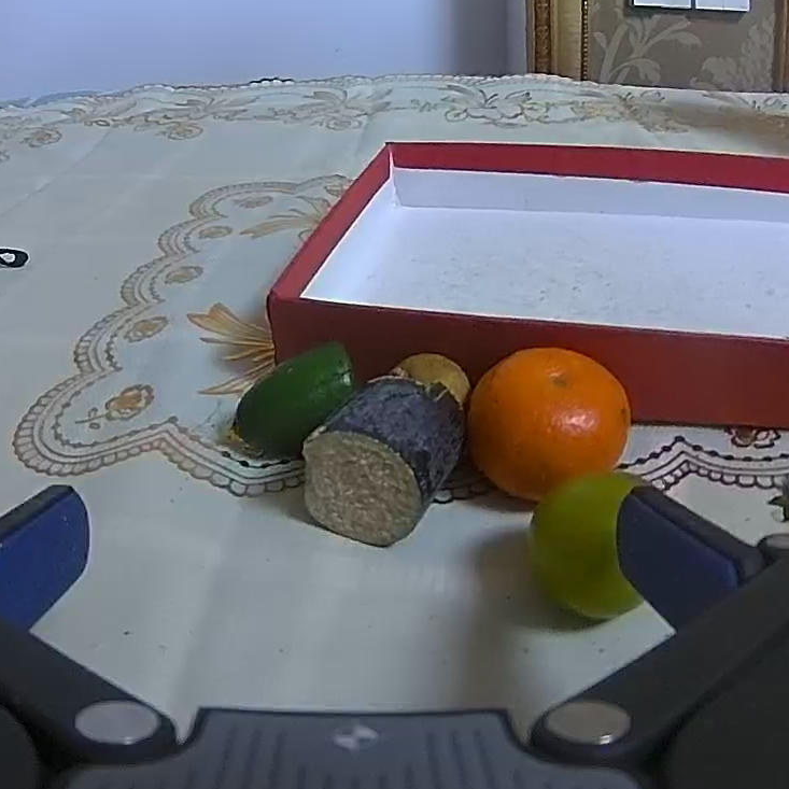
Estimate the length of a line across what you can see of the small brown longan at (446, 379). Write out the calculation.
Actual span ≈ 2.1 cm
Opposite edges: (406, 357), (469, 392)
Span in pixels = √((469 − 406)² + (392 − 357)²) = 72 px
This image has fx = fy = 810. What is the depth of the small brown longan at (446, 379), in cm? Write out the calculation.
Depth = focal length × actual span / span in pixels = 810 × 2.1 / 72 = 23.6 cm
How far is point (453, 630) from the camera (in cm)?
17.4
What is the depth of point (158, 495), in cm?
21.9
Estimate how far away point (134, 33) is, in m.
0.98
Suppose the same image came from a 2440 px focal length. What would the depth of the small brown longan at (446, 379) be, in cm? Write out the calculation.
Depth = focal length × actual span / span in pixels = 2440 × 2.1 / 72 = 71.2 cm
